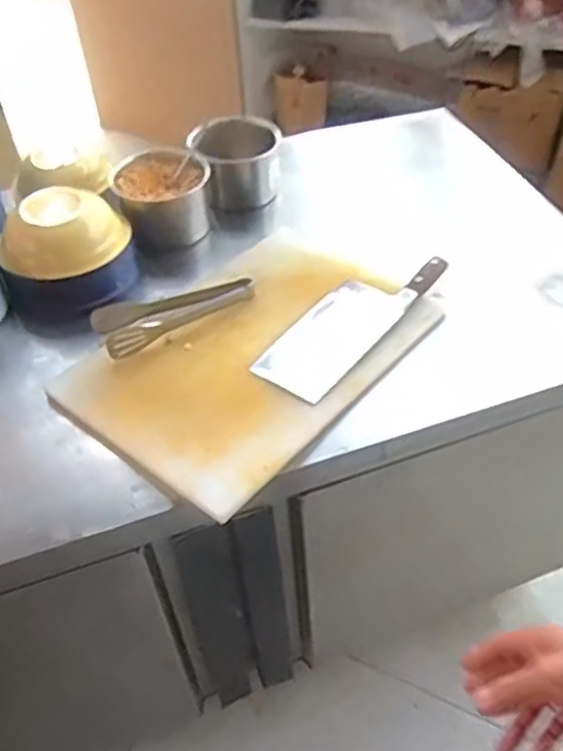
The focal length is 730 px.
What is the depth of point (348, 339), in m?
1.05
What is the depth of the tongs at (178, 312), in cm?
106.0
